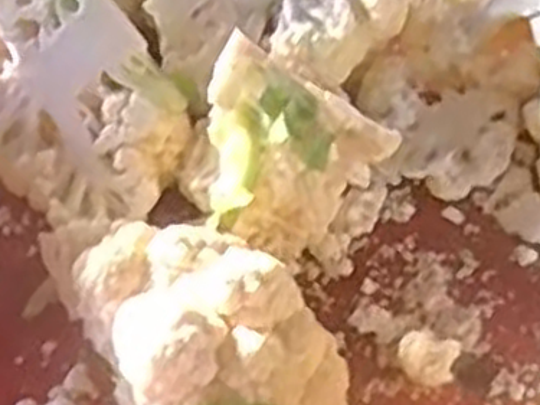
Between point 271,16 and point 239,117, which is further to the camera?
point 271,16

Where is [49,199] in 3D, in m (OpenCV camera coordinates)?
(-0.116, -0.001, 0.528)

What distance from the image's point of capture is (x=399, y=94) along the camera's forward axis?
0.595 m

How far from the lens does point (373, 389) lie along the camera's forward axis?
50.6 centimetres

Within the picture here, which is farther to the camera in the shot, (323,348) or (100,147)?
(100,147)

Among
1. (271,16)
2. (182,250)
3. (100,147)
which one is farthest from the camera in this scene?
(271,16)

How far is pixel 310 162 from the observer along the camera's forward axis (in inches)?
19.43

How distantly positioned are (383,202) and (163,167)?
0.128 metres

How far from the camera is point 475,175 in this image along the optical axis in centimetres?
58.2

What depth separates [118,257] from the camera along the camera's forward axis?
475 millimetres

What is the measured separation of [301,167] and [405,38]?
144mm

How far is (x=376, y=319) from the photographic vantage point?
527 millimetres

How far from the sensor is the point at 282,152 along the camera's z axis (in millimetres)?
493

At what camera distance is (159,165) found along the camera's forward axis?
0.536m

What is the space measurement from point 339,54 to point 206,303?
180mm

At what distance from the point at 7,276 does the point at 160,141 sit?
11.1 centimetres

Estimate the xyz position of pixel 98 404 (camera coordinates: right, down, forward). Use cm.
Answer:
(-8.4, 9.9, 49.6)

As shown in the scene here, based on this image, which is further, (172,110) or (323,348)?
(172,110)

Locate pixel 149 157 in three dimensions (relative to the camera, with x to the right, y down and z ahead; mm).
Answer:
(-64, -23, 531)

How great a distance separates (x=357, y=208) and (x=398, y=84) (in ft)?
0.270

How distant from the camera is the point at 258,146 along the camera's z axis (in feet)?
1.622

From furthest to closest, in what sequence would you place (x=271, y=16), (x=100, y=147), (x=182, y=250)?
(x=271, y=16)
(x=100, y=147)
(x=182, y=250)

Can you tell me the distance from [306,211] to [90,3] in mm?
159
